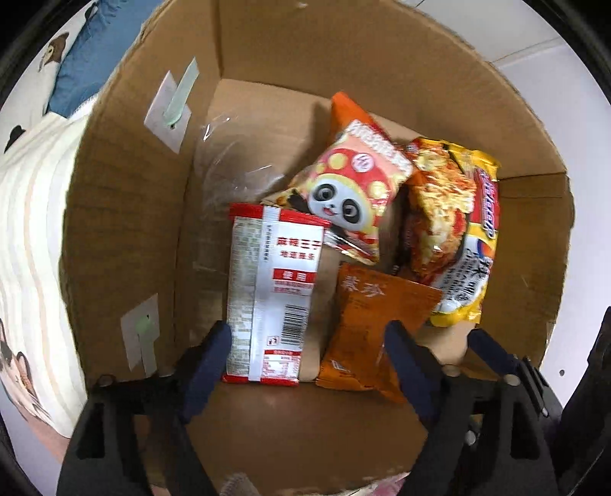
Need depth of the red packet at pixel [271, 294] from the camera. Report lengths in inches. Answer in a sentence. The camera is 5.7 in from the red packet at pixel [271, 294].
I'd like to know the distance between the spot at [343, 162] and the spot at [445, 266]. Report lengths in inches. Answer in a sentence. It comes to 4.3 in.
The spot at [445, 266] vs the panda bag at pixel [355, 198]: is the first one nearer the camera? No.
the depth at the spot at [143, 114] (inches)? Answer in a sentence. That's 2.5 in.
